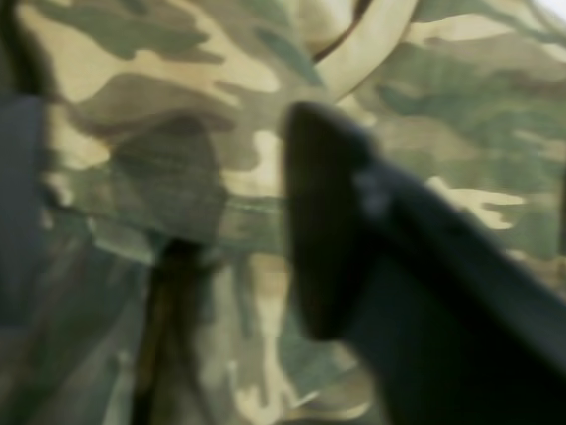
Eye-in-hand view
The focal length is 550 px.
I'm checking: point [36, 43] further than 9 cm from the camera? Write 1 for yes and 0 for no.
1
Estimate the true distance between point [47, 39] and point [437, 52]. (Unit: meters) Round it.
They're about 0.14 m apart.
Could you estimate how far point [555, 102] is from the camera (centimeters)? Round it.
Depth: 24 cm.
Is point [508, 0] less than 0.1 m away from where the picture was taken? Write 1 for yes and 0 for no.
0
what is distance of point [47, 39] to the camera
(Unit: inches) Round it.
The depth is 5 in.
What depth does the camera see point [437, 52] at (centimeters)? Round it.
That's 21 cm.
